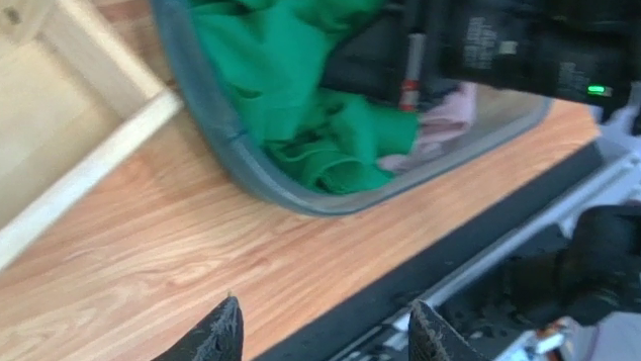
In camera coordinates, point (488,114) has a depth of 58.9 cm.
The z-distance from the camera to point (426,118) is 45.7 cm.
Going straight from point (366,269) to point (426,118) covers 15.0 cm.
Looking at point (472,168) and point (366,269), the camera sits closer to point (366,269).
